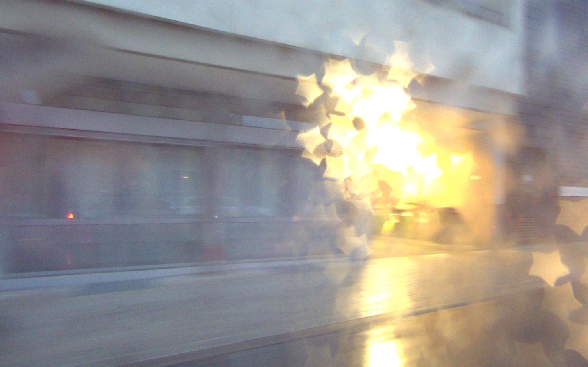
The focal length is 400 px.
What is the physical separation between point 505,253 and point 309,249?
493 cm

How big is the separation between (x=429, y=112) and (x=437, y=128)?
2232 mm

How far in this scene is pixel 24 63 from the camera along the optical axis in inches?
244

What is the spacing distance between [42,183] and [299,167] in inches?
173

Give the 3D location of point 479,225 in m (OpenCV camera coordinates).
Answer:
(5.15, 1.12, 10.55)

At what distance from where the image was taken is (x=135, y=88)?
7104 mm

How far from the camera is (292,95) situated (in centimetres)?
754

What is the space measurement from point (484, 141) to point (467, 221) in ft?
7.34

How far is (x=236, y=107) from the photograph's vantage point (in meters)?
7.92

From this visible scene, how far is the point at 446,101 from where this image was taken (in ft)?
24.8

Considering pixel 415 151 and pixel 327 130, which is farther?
pixel 415 151

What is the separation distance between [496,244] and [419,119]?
3996 mm

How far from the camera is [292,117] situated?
26.4 feet

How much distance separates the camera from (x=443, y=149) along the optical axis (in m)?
11.9

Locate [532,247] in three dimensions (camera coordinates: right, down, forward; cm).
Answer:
(615, 159, 968)

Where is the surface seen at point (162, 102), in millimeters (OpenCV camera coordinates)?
(-2290, -1365, 7239)

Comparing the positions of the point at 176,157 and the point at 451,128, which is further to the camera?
the point at 451,128

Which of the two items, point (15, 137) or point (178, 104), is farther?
point (178, 104)

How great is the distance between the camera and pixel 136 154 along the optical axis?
698 centimetres

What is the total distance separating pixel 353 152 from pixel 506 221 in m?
5.24

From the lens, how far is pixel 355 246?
8479 mm

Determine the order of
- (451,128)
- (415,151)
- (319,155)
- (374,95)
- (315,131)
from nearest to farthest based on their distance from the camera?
1. (374,95)
2. (315,131)
3. (319,155)
4. (451,128)
5. (415,151)

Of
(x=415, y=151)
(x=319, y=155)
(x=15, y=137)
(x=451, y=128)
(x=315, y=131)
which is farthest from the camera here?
(x=415, y=151)
